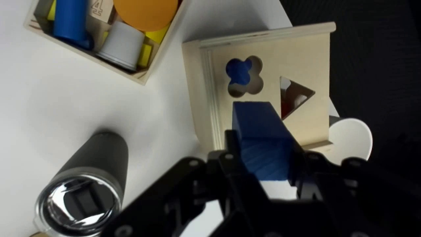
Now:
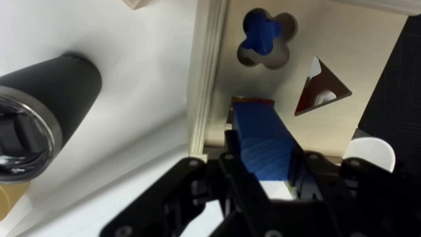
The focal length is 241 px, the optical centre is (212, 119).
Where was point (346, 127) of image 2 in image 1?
[321, 117]
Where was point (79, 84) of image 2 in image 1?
[116, 151]
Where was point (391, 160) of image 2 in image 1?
[368, 130]
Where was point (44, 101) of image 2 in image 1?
[104, 169]
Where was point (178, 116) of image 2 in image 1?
[194, 153]
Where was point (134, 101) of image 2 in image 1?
[155, 152]
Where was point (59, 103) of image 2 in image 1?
[112, 168]
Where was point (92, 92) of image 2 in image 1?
[125, 154]
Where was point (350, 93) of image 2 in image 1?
[314, 92]
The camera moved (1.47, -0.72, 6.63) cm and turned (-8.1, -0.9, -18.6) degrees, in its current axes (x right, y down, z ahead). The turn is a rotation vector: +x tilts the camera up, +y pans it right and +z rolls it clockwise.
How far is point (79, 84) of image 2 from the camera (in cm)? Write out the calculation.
In image 1: (116, 151)
Lens distortion: small
With the camera's turn undone = (116, 151) rotated by (8.1, 0.9, 18.6) degrees = (121, 86)
Parallax in x = 121 - 79 = 42 px
Pixels from centre = 121 - 212 = -91 px
Depth = (focal length * move right - pixels from centre * move ahead) / parallax = (241 * 1.47 - (-91) * 6.63) / 42 = (354.27 - (-603.33)) / 42 = 957.6 / 42 = 22.8 cm
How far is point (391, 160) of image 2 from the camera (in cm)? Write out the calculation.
In image 1: (368, 130)
Lens distortion: small
With the camera's turn undone = (368, 130) rotated by (8.1, 0.9, 18.6) degrees = (365, 146)
Parallax in x = 365 - 391 = -26 px
Pixels from centre = 365 - 212 = 153 px
Depth = (focal length * move right - pixels from centre * move ahead) / parallax = (241 * 1.47 - 153 * 6.63) / (-26) = (354.27 - 1014.39) / (-26) = -660.12 / (-26) = 25.4 cm
